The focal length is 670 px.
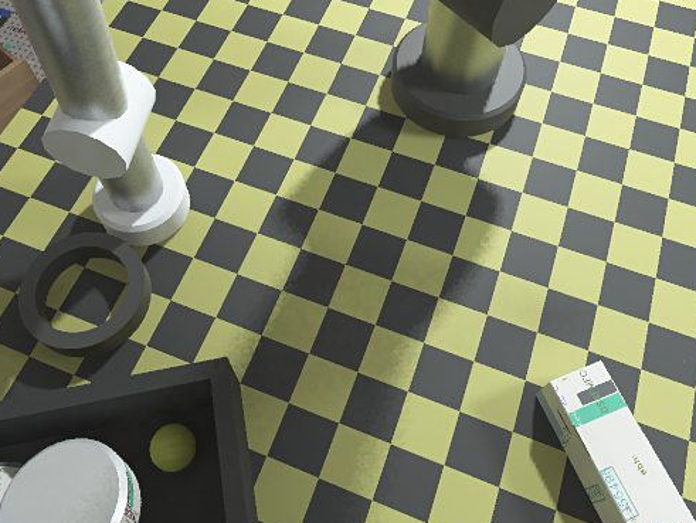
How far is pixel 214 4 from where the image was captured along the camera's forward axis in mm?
716

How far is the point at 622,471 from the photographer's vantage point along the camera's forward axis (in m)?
0.487

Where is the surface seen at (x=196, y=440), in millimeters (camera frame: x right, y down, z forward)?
(-117, 135, 526)

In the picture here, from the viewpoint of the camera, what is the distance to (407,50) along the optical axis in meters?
0.648

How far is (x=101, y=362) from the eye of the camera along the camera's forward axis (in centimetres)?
55.1

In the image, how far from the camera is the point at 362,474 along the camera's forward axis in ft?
1.710

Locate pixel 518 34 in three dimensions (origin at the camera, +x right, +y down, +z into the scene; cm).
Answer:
(14.1, -18.8, 54.2)

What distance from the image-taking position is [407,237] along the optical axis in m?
0.603

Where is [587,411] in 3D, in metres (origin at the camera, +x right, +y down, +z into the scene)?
(0.173, 0.107, 0.503)

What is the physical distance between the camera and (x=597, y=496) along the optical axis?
50.3 centimetres

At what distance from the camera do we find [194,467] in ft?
1.698

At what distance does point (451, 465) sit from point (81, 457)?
266 mm

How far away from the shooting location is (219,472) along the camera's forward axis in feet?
1.694
